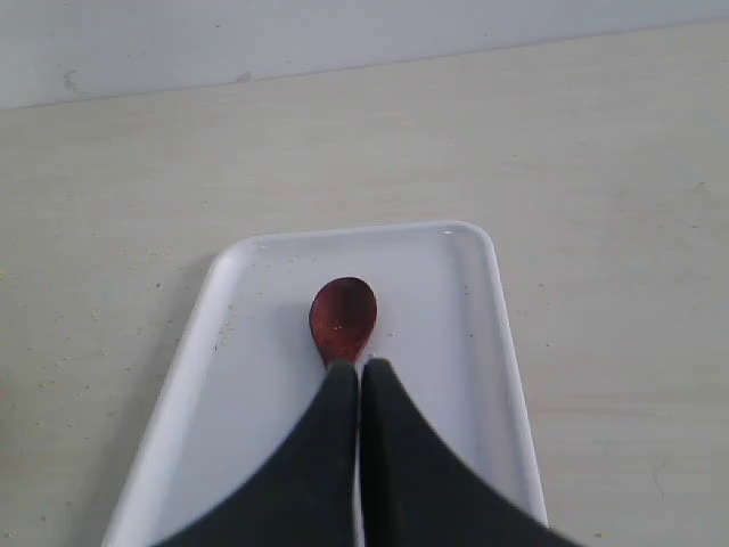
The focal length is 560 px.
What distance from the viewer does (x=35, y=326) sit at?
0.40 metres

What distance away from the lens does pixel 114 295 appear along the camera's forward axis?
407 mm

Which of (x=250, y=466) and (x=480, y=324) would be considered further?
(x=480, y=324)

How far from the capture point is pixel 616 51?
579 mm

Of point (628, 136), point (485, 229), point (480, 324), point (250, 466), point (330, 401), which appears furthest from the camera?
point (628, 136)

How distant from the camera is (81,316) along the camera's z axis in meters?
0.40

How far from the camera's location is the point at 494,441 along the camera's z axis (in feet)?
0.91

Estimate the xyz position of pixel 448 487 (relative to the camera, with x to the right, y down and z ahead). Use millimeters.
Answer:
(11, 30, 71)

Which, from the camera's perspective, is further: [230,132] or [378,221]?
[230,132]

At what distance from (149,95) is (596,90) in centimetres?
49.9

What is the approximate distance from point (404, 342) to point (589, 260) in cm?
13.2

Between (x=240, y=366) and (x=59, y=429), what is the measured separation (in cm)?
10.6

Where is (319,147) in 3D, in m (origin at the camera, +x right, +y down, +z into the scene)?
(-0.040, -0.095, 0.524)

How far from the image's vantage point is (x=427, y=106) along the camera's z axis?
55.1 cm

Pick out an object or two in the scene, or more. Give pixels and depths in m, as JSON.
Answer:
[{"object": "wooden spoon", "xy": [343, 318], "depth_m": 0.334}, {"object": "flat white plastic tray", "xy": [456, 343], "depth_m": 0.325}]

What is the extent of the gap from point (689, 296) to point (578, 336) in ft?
0.23

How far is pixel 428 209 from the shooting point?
42.7cm

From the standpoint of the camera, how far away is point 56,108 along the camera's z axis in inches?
27.27
